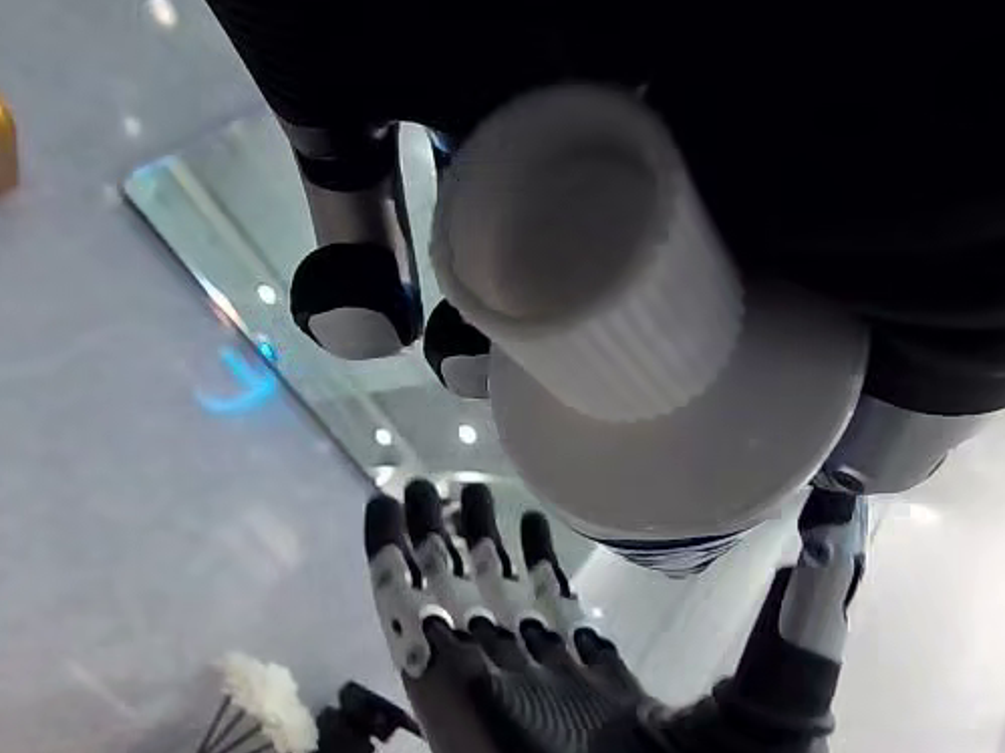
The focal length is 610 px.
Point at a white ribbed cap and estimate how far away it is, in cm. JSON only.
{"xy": [579, 252], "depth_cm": 5.6}
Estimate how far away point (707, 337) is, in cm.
6.4
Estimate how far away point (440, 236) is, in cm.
6.4
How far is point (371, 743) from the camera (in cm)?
63.4
